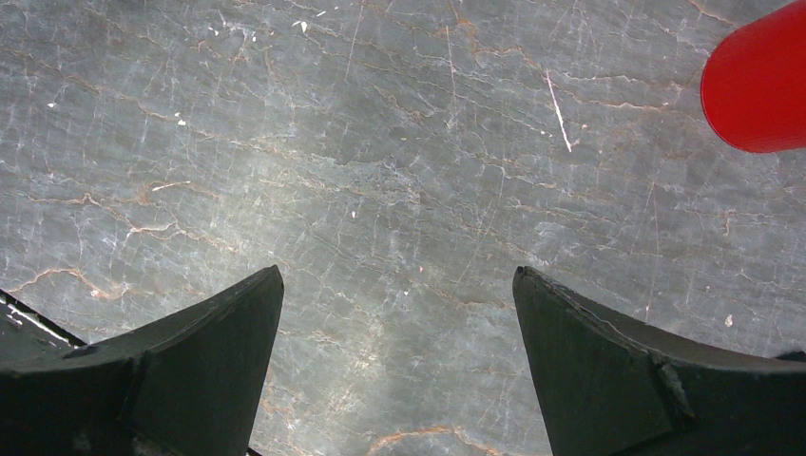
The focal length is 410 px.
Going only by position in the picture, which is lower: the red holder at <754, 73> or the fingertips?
the fingertips
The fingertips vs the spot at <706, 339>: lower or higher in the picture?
higher
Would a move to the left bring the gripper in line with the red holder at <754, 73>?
nope
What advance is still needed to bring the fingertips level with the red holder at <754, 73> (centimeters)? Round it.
roughly 18 cm
